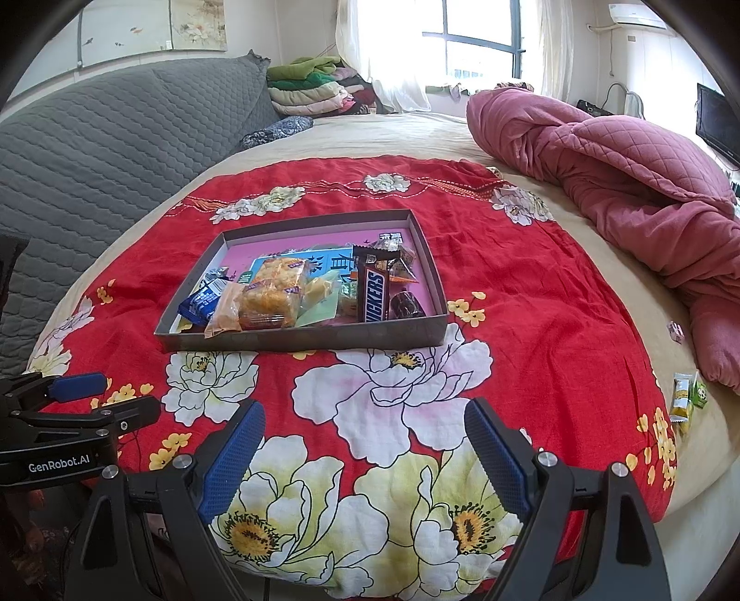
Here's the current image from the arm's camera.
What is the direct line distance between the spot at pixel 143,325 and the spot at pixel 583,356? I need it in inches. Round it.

Roughly 21 in in a straight line.

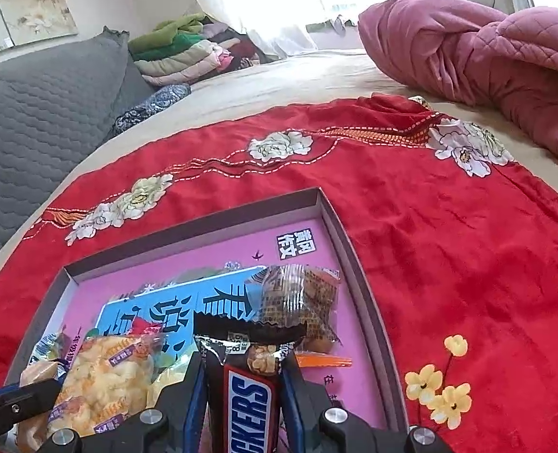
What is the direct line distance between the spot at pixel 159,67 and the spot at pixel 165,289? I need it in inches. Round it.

Roughly 70 in in a straight line.

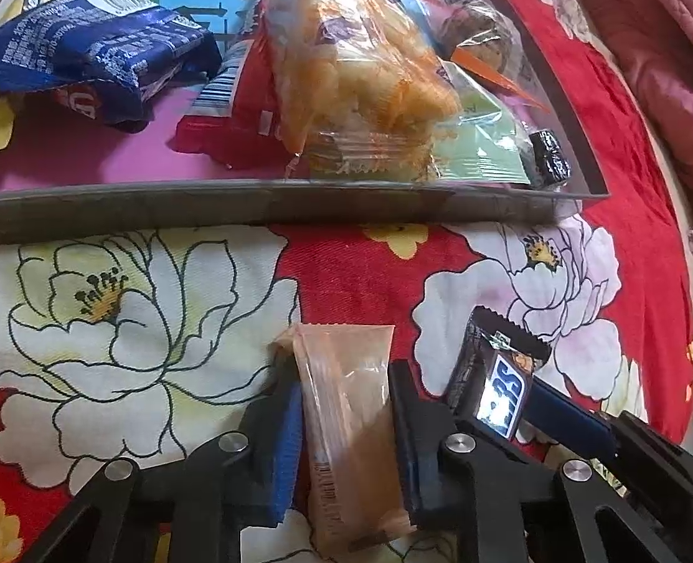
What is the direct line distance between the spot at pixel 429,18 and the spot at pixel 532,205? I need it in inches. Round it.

Roughly 6 in in a straight line.

